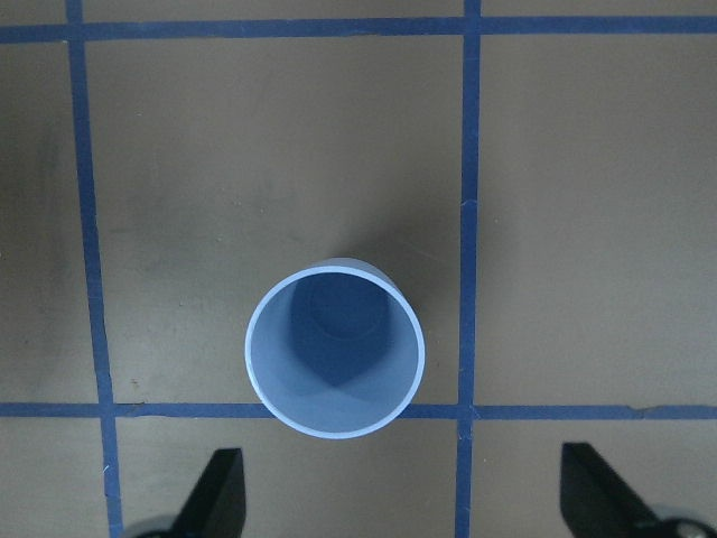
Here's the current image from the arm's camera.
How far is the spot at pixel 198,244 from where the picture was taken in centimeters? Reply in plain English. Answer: Measured from the camera, the spot at pixel 198,244 is 32.8 centimetres away.
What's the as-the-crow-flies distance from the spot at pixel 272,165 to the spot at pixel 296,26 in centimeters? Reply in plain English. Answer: The distance separating the spot at pixel 272,165 and the spot at pixel 296,26 is roughly 8.2 centimetres.
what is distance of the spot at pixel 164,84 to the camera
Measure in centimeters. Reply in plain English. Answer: The z-distance from the camera to the spot at pixel 164,84 is 31.3 centimetres.
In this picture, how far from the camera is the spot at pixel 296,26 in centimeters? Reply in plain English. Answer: The spot at pixel 296,26 is at a depth of 30.6 centimetres.
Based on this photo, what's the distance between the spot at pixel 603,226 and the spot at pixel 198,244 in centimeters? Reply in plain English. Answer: The segment joining the spot at pixel 603,226 and the spot at pixel 198,244 has a length of 25.1 centimetres.
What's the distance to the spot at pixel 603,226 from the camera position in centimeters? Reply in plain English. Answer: The z-distance from the camera to the spot at pixel 603,226 is 32.0 centimetres.
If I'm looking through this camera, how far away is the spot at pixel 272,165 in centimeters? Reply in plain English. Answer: Seen from the camera, the spot at pixel 272,165 lies at a depth of 31.9 centimetres.
